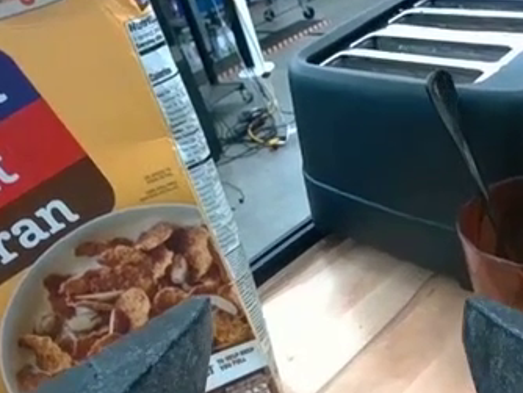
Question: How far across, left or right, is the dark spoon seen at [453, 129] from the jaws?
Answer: Right 8.6 centimeters

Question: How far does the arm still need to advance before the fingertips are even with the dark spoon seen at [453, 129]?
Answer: Roughly 21.3 centimeters

